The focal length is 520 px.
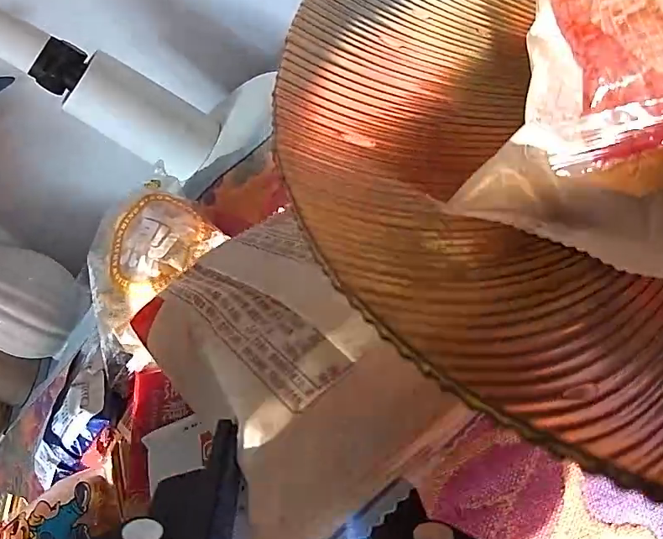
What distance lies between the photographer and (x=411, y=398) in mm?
95

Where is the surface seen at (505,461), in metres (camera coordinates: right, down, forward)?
(0.047, 0.049, 0.125)

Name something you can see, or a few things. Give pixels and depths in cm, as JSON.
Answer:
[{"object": "ribbed amber bowl", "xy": [447, 107], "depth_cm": 16.3}, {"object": "white snack bag", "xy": [279, 410], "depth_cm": 9.8}]

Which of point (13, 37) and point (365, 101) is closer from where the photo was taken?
point (365, 101)

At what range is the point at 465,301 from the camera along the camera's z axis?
0.088 m

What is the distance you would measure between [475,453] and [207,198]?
190mm

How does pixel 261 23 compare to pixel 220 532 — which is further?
pixel 261 23

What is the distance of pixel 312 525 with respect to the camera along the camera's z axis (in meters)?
0.085

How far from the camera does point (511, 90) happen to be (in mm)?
167

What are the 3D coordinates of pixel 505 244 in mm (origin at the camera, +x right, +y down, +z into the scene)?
(38, -6, 110)

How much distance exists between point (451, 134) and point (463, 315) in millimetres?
88

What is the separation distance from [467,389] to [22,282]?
412 millimetres

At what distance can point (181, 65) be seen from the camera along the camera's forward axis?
37.0 cm

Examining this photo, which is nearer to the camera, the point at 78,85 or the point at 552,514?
the point at 552,514

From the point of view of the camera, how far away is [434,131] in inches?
6.13

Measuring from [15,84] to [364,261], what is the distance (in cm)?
37.7

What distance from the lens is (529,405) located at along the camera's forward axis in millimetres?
63

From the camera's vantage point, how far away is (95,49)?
1.117 feet
